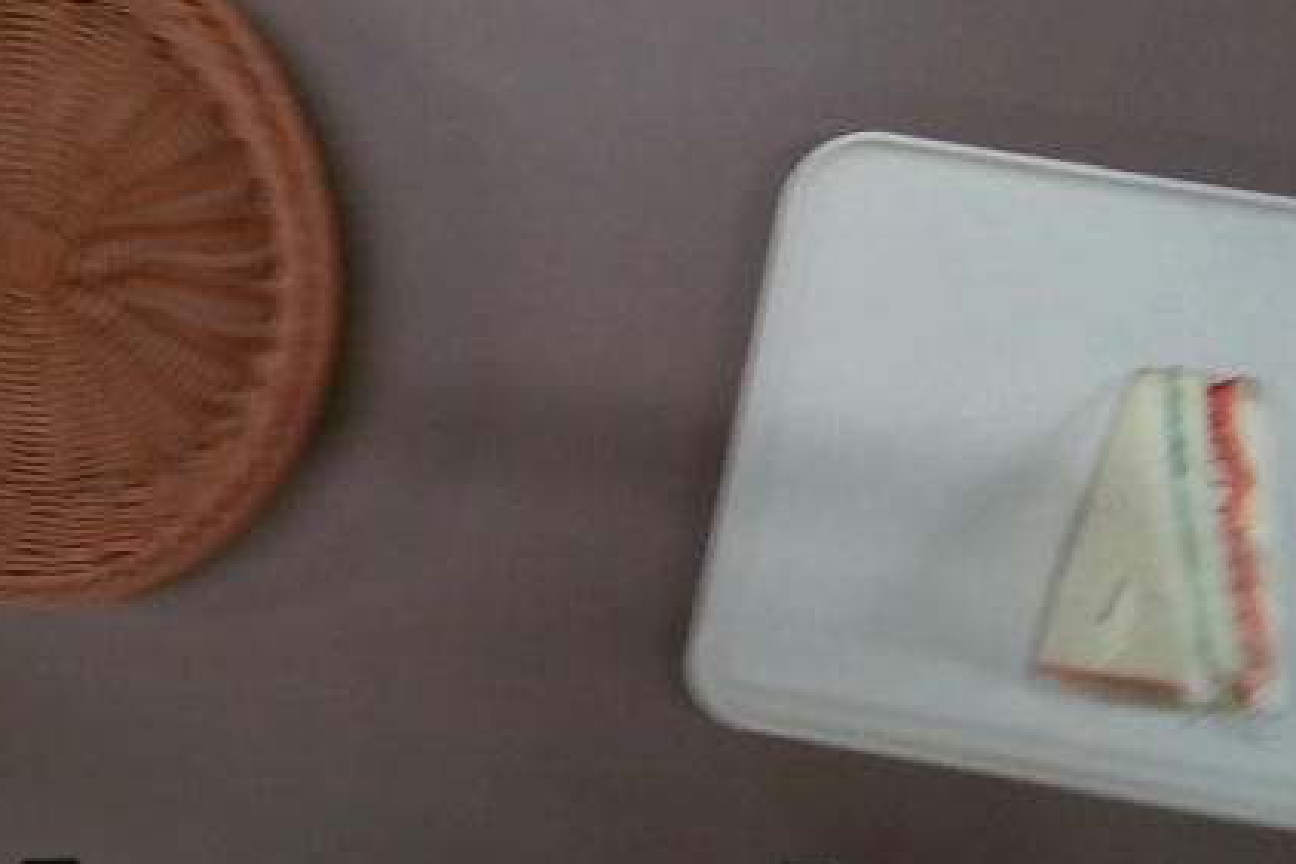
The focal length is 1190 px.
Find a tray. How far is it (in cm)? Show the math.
Pixel: (893, 421)
Edge pixels: (1086, 791), (1182, 182)
Size in the image = sqrt((1182 - 1086)^2 + (791 - 182)^2) = 617 px
Real size: about 27.0 cm
Distance from the camera = focal length * real size / size in the image = 1190 * 27.0 / 617 = 52.1 cm
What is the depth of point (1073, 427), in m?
0.502
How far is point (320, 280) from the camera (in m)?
0.462
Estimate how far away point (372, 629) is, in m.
0.564
